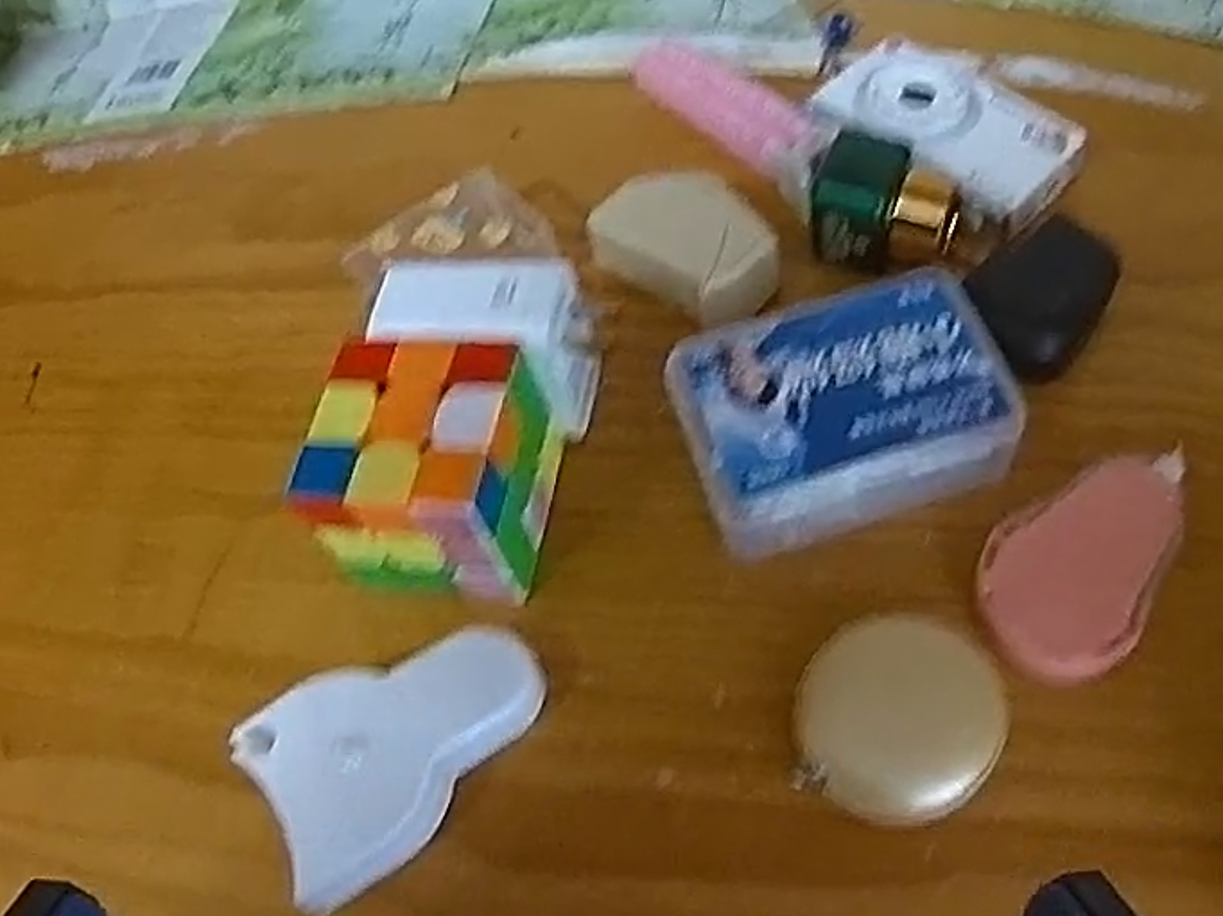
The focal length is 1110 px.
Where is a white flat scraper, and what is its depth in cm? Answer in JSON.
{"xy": [386, 766], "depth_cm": 28.6}
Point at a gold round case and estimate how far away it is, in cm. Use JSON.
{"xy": [901, 721], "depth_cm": 26.4}
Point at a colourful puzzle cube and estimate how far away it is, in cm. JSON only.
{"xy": [431, 461], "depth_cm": 28.2}
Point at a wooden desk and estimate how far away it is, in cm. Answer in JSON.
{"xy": [18, 596], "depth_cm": 36.3}
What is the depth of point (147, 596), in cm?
35.1
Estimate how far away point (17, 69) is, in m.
0.555
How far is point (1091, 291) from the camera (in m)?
0.304
